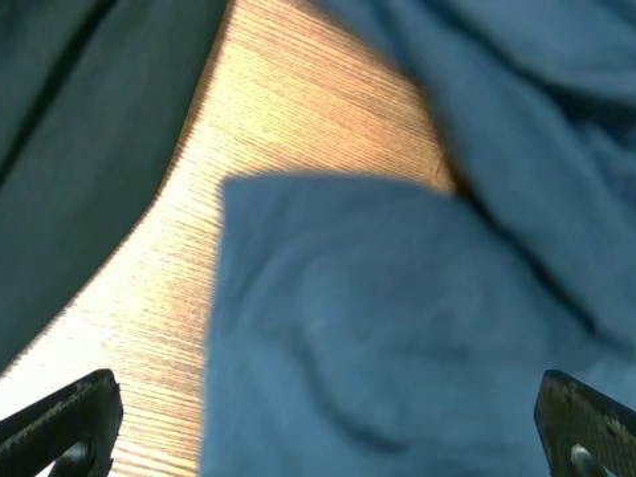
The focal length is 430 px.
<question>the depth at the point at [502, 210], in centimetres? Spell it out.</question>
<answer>Twenty-seven centimetres.</answer>
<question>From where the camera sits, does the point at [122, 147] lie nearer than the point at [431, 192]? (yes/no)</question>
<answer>Yes.</answer>
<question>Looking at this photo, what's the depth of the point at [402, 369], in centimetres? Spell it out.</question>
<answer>Twenty-six centimetres.</answer>
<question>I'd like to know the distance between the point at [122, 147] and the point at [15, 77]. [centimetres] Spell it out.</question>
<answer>Five centimetres.</answer>
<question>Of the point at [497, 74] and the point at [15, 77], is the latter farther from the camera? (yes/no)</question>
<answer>No.</answer>
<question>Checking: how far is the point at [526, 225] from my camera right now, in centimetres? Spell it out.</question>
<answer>Twenty-seven centimetres.</answer>
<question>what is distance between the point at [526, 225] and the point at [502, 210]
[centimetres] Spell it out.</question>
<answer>Two centimetres.</answer>
